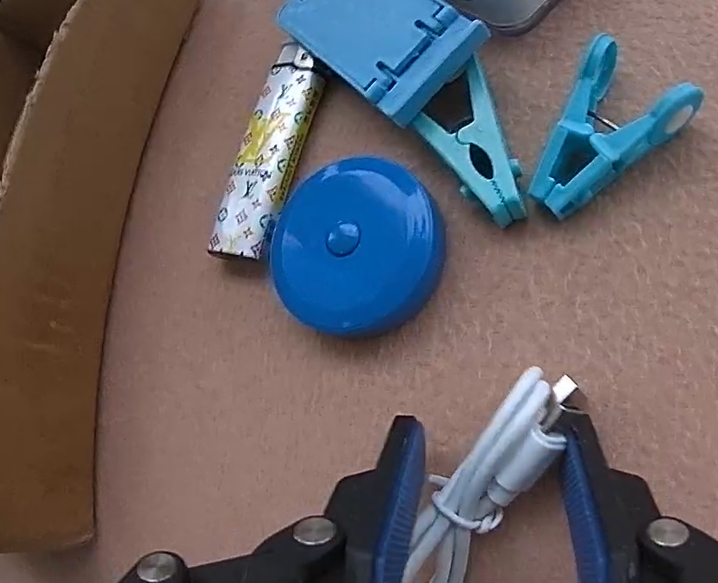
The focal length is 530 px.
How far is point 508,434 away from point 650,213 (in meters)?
0.07

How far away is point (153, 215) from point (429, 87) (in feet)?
0.40

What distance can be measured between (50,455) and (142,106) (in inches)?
5.47

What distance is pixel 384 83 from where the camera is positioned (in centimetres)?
14.5

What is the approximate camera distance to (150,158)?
0.21 m

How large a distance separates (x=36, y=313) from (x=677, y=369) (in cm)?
19.7

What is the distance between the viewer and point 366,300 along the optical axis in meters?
0.14

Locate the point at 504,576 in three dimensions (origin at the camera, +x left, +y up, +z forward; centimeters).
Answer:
(-3.4, -7.3, 11.9)

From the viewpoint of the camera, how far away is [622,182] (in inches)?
4.93

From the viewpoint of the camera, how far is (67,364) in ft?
0.58

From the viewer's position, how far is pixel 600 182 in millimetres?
122

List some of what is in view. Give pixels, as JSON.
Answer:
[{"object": "coiled white cable", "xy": [488, 494]}]

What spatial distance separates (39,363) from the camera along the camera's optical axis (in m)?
0.16

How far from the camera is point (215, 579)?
7.6cm

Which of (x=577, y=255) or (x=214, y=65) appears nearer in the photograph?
(x=577, y=255)

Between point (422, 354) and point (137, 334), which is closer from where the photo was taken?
point (422, 354)

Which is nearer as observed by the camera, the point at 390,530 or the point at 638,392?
the point at 390,530

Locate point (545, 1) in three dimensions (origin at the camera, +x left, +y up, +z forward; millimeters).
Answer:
(-53, 91, 140)
